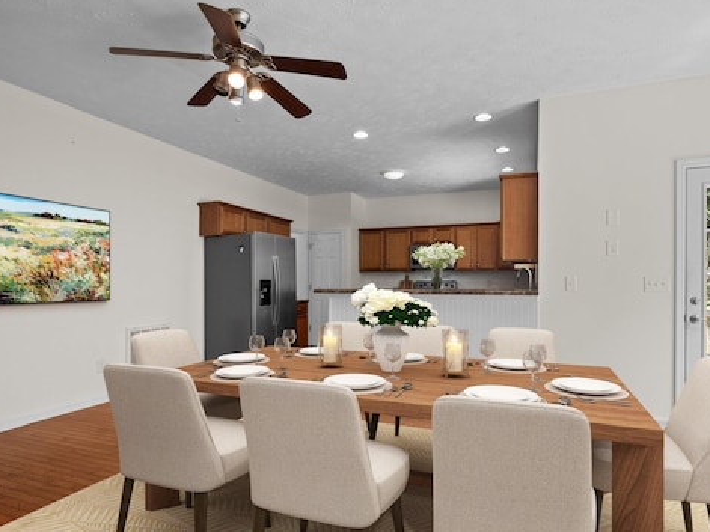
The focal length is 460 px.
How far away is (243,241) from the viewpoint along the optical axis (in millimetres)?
5091

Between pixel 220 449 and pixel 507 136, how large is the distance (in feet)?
12.8

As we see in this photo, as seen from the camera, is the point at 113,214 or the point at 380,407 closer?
the point at 380,407

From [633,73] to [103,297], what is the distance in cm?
455

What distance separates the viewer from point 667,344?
3258 mm

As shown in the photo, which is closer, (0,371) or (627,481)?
(627,481)

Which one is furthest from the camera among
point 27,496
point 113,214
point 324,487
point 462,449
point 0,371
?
point 113,214

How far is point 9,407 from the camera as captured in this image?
342 cm

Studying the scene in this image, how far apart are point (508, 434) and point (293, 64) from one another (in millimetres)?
1939

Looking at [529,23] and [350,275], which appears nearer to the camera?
[529,23]

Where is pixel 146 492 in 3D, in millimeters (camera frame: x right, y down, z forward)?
(-998, 1091, 2195)

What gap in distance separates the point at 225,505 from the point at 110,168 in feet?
10.7

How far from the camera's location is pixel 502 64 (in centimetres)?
305

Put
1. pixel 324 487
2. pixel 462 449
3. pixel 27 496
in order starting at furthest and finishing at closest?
1. pixel 27 496
2. pixel 324 487
3. pixel 462 449

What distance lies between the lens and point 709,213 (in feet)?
10.6

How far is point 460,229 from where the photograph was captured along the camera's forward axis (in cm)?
682

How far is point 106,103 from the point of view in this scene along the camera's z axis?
148 inches

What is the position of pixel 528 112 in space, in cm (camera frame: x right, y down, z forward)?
(147, -130, 385)

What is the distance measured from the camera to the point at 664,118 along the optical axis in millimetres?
3319

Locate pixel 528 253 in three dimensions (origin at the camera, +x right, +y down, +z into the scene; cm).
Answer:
(147, -10, 382)

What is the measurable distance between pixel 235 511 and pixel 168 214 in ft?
11.2

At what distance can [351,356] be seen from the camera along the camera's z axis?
97.6 inches

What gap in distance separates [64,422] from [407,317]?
10.2ft
